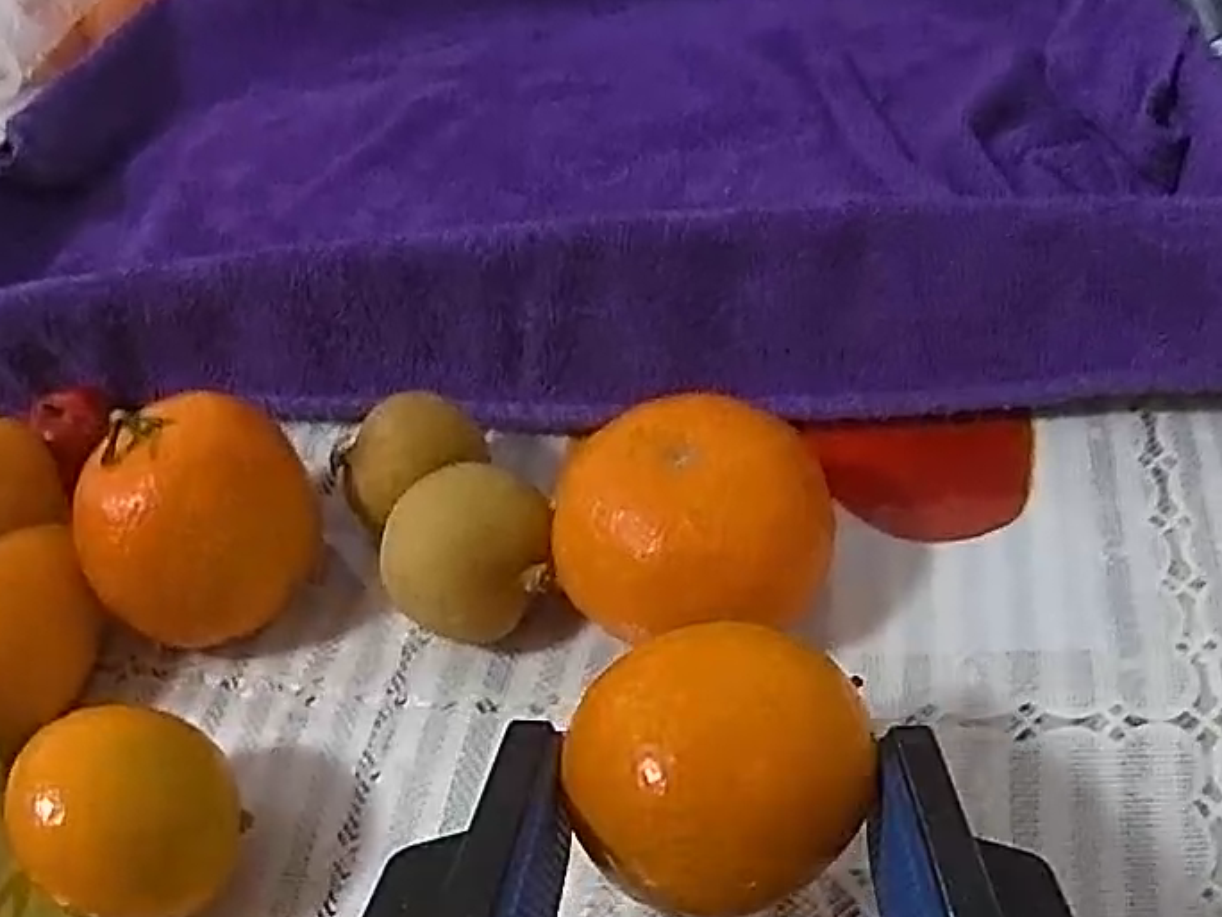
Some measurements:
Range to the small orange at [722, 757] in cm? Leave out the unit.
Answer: 10.4
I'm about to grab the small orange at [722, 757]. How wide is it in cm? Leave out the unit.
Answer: 3.1
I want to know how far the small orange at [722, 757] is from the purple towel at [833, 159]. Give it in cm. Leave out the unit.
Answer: 18.0
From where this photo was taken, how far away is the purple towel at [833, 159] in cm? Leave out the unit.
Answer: 25.1
